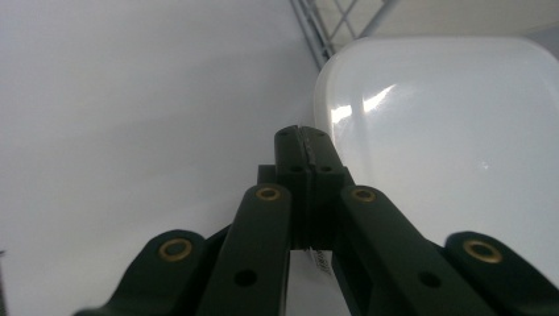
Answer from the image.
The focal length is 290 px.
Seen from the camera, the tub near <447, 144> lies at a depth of 17.6 centimeters.
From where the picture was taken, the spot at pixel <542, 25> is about 21.0 centimeters away.
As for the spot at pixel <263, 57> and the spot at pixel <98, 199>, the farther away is the spot at pixel <263, 57>.
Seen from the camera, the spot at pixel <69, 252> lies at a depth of 12.7 centimeters.
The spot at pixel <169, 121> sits 14.8 centimeters from the camera.
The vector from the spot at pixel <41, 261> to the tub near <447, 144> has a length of 22.1 centimeters.
